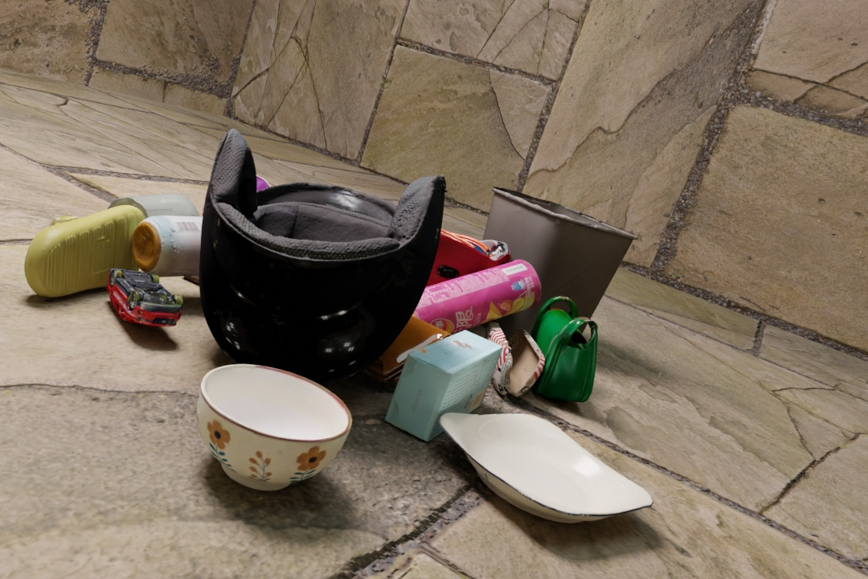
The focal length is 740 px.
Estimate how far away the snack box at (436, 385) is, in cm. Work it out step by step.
Edges: (467, 330), (417, 438)
Physical size ≈ 12.3 cm
Size in pixels = √((467 - 417)² + (438 - 330)²) = 119 px
Distance from the camera = focal length × physical size / size in pixels = 740 × 12.3 / 119 = 76.5 cm
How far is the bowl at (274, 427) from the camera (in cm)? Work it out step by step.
Edges: (197, 423), (351, 423)
Physical size ≈ 11.3 cm
Size in pixels = 351 - 197 = 154 px
Distance from the camera = focal length × physical size / size in pixels = 740 × 11.3 / 154 = 54.3 cm
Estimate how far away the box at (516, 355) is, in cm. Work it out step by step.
Edges: (516, 330), (516, 396)
Physical size ≈ 8.4 cm
Size in pixels = 396 - 330 = 66 px
Distance from the camera = focal length × physical size / size in pixels = 740 × 8.4 / 66 = 94.2 cm
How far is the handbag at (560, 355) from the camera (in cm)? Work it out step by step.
Edges: (566, 296), (561, 400)
Physical size ≈ 13.5 cm
Size in pixels = √((566 - 561)² + (400 - 296)²) = 104 px
Distance from the camera = focal length × physical size / size in pixels = 740 × 13.5 / 104 = 96.1 cm
